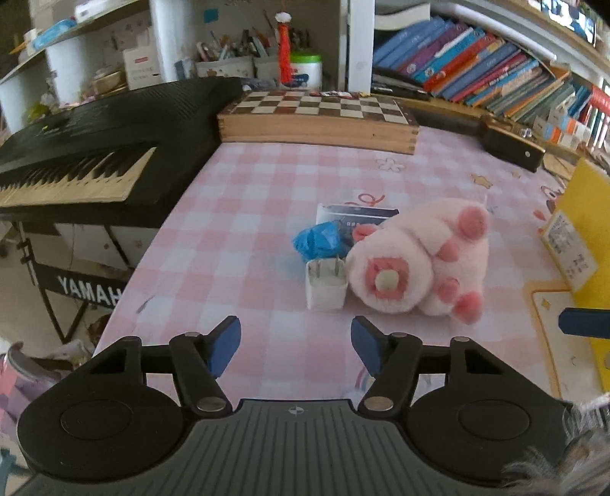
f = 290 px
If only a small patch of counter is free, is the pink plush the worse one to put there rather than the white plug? Yes
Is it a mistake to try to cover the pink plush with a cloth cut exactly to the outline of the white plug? Yes
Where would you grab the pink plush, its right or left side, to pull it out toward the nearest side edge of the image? Right
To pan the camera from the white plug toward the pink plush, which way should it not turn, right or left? Left
